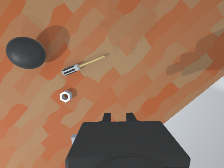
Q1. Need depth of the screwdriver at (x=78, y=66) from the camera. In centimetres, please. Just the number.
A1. 24.7

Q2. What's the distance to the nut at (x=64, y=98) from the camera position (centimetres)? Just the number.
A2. 27.2

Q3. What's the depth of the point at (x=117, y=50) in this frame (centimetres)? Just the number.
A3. 24.9

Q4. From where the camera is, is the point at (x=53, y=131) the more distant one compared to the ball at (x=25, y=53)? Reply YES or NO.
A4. YES.

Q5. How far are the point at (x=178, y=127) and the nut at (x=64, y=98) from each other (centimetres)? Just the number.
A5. 122.0

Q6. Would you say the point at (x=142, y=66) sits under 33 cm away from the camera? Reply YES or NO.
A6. YES.

